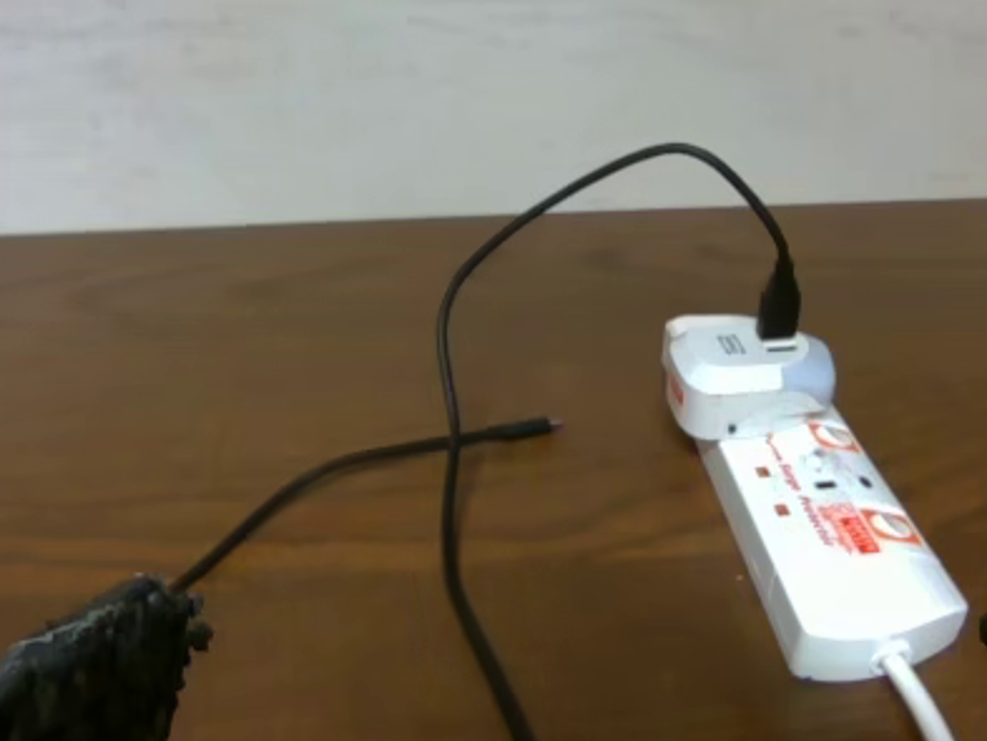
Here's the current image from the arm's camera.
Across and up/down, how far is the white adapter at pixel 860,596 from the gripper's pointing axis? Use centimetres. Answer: right by 10.1 cm, down by 12.3 cm
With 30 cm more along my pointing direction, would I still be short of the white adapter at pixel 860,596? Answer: no
